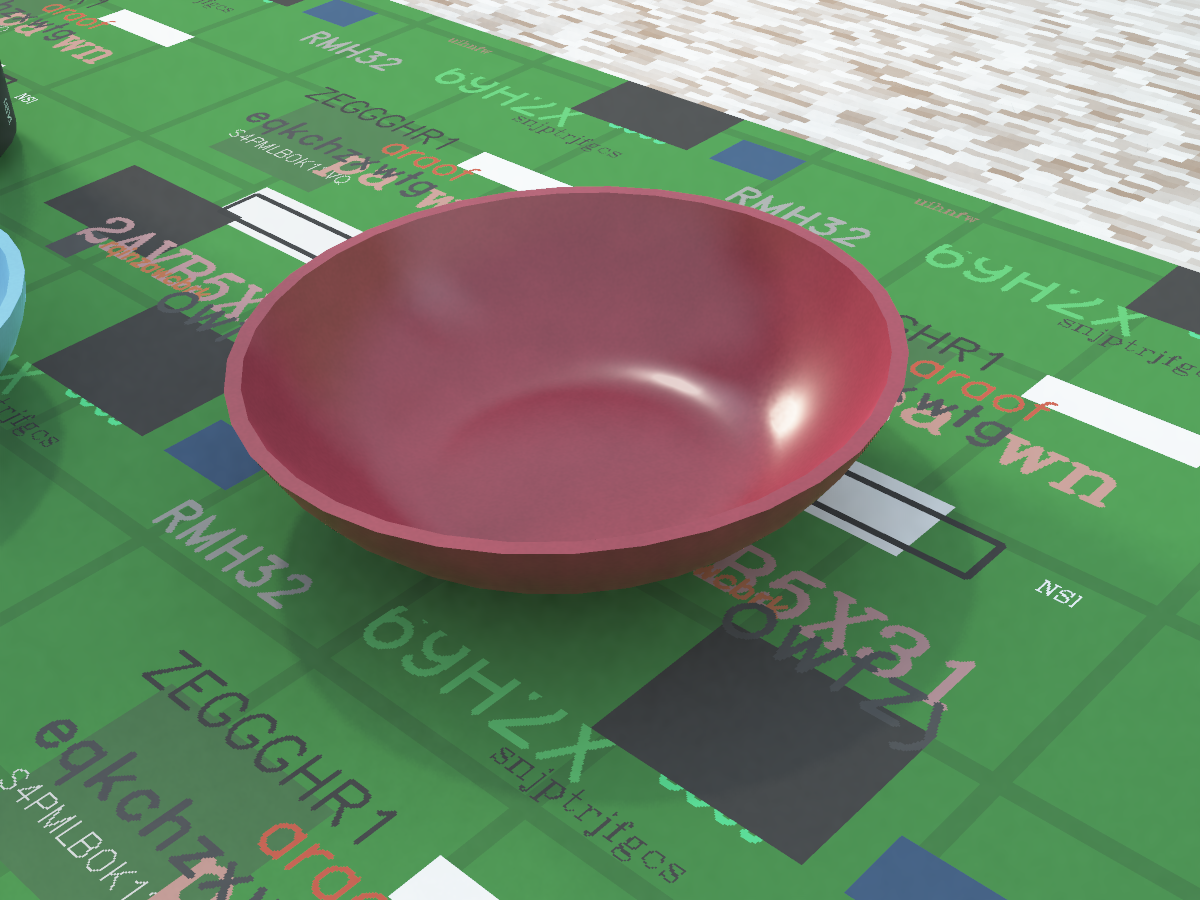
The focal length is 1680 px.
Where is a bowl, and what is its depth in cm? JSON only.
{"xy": [567, 384], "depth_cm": 34.8}
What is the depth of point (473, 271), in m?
0.355
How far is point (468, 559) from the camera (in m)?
0.263
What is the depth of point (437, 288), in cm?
35.2
